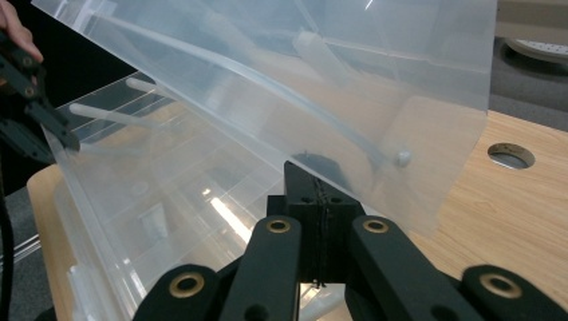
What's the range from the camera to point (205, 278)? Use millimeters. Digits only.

58

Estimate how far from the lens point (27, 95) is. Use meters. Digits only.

0.215

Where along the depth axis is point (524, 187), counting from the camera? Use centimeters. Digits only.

33.1

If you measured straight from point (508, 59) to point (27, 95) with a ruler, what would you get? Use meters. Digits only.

1.996

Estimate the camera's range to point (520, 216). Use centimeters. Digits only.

30.7

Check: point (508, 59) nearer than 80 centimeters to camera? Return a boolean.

false

